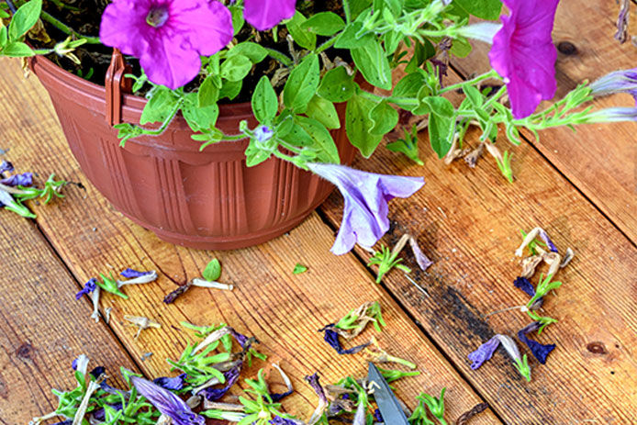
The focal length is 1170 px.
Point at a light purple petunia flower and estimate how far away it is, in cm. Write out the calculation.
Position in the image: (363, 202)
Endpoints: (340, 254), (376, 174)
Span in pixels = √((376 − 340)² + (254 − 174)²) = 88 px
Physical span ≈ 5.9 cm
Distance = focal length × physical span / span in pixels = 1170 × 5.9 / 88 = 78.4 cm
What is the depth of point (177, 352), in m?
0.954
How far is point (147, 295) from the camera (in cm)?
98.6
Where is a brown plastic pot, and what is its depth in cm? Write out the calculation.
Position in the image: (182, 168)
Endpoints: (30, 63), (303, 218)
Span in pixels = √((303 − 30)² + (218 − 63)²) = 314 px
Physical span ≈ 24.3 cm
Distance = focal length × physical span / span in pixels = 1170 × 24.3 / 314 = 90.5 cm
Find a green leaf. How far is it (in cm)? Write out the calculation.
Position in the image: (361, 125)
Endpoints: (354, 95), (367, 157)
Span in pixels = √((367 − 354)² + (157 − 95)²) = 63 px
Physical span ≈ 4.7 cm
Distance = focal length × physical span / span in pixels = 1170 × 4.7 / 63 = 87.3 cm
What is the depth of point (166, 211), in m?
0.933
